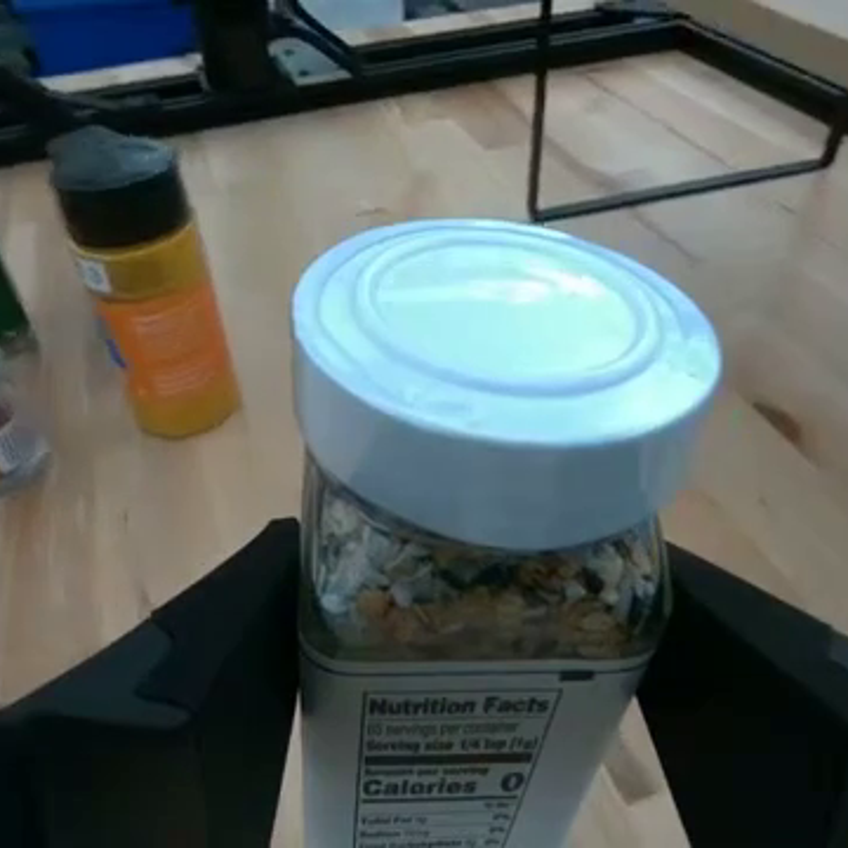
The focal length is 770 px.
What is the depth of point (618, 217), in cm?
44.3
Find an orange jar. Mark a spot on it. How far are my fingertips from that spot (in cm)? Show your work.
Where the fingertips would meet: pixel (471, 560), depth ≈ 10.9 cm
Orange jar: pixel (135, 234), depth ≈ 26.1 cm
Ahead = object depth - fingertip depth = 26.1 - 10.9 = 15.2 cm
Right of the fingertips ≈ -10.0 cm
Down from the fingertips ≈ -8.6 cm
Total distance = √(ahead² + right² + down²) = √(15.2² + (-10.0)² + (-8.6)²) = 20.1 cm
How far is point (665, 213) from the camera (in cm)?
44.5
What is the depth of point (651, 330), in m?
0.08
